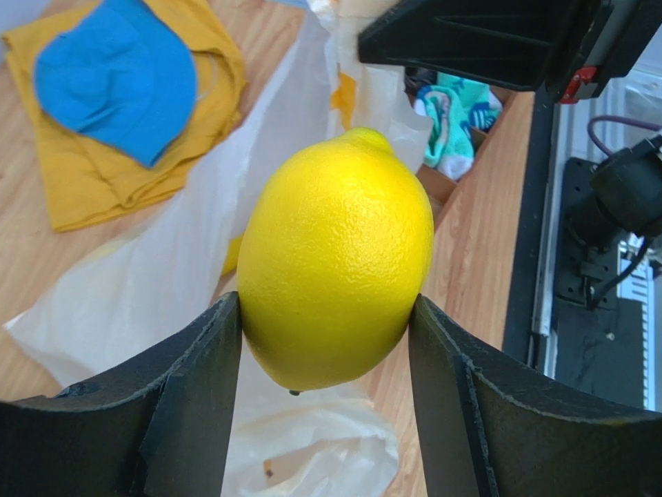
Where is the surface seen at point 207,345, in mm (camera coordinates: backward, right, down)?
(-99, -27, 22)

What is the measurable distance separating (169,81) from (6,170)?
0.727 feet

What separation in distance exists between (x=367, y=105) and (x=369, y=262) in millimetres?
118

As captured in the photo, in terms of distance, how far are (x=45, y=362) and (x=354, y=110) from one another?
1.293 ft

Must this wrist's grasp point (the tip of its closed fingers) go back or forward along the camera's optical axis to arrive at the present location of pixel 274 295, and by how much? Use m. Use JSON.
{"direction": "back", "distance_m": 0.020}

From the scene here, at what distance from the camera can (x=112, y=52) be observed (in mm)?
574

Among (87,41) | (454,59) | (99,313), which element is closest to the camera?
(454,59)

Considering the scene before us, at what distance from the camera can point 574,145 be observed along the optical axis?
60.1 centimetres

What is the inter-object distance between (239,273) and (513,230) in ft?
1.571

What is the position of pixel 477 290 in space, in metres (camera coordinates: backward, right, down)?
(-0.512, 0.168, 0.048)

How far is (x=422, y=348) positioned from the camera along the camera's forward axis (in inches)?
4.86

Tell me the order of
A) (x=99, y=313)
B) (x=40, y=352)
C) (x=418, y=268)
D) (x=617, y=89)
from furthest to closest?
(x=617, y=89)
(x=40, y=352)
(x=99, y=313)
(x=418, y=268)

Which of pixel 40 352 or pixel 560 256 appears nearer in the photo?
pixel 40 352

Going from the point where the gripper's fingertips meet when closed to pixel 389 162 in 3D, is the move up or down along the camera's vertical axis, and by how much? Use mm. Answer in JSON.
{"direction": "up", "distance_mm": 47}

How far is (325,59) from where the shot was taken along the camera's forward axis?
7.90 inches

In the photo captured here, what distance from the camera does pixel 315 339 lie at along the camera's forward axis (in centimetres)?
13.0

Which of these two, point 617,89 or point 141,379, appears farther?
point 617,89

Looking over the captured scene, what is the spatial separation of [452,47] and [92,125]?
490 millimetres

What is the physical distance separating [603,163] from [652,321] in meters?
0.203

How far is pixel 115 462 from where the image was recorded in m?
0.057

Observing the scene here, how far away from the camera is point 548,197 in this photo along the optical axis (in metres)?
0.570

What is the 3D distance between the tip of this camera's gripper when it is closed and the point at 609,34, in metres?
0.142

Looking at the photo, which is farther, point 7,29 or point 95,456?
point 7,29

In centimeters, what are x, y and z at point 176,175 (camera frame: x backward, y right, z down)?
(-53.1, -18.4, -8.6)

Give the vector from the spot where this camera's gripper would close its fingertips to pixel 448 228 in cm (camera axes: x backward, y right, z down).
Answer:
(-39.1, 14.3, -4.4)

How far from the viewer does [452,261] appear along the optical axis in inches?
20.64

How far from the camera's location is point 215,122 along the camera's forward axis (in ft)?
1.834
